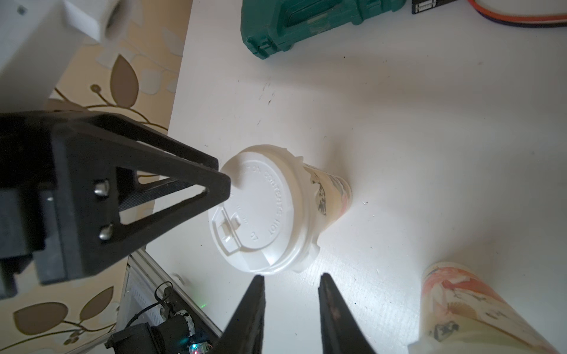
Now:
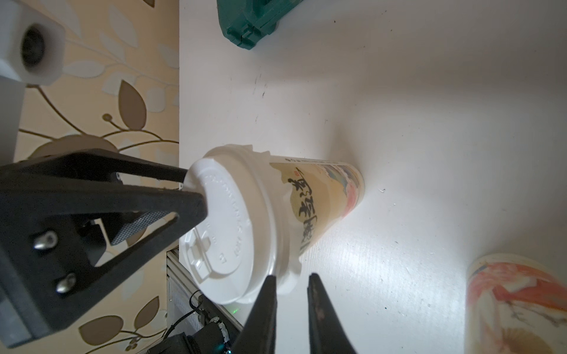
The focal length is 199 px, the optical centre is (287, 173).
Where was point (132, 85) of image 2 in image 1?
[128, 62]
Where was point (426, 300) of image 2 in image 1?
[389, 297]
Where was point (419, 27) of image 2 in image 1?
[409, 80]
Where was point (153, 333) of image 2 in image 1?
[99, 327]
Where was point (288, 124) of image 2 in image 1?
[290, 133]
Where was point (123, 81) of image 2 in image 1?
[120, 56]
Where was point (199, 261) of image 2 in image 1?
[229, 237]
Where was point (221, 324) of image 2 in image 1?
[188, 317]
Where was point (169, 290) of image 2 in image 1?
[127, 281]
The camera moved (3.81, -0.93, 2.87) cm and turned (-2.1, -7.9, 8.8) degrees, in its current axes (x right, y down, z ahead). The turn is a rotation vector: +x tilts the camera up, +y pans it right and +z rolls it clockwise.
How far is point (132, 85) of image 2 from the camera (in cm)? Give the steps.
Same point in image 1: (128, 62)
Lens distortion: small, but non-square pixels can throw off triangulation
Depth ≈ 50.0 cm
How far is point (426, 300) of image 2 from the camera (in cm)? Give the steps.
Same point in image 1: (389, 297)
Lens distortion: small, but non-square pixels can throw off triangulation
Depth ≈ 20.5 cm
